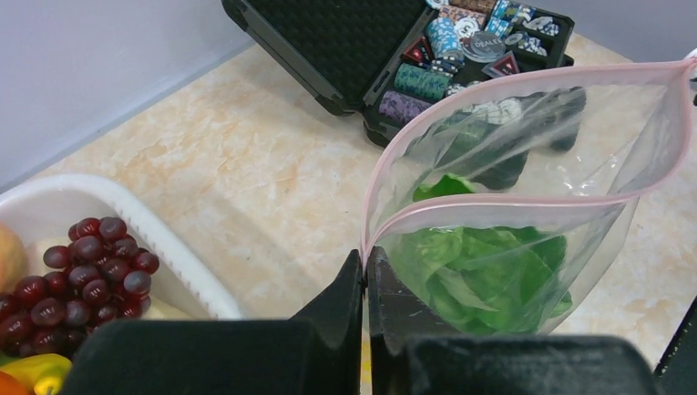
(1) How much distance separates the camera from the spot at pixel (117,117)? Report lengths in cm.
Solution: It's 60.4 cm away.
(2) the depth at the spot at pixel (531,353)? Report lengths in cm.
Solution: Roughly 3.2 cm from the viewpoint.
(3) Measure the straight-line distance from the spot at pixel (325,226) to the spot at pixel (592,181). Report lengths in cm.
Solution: About 33.0 cm apart.
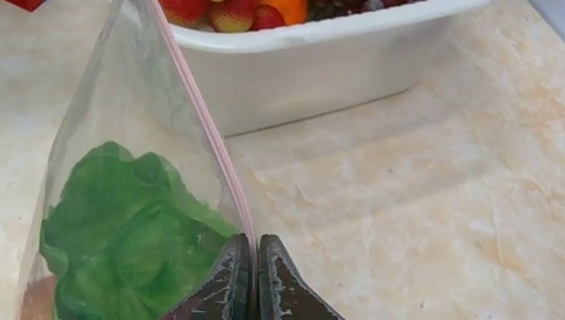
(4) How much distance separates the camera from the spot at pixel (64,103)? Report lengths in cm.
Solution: It's 50.6 cm away.
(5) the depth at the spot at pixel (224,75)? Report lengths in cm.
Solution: Roughly 42.0 cm from the viewpoint.
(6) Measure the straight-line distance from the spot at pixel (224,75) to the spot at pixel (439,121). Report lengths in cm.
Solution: About 25.1 cm apart.
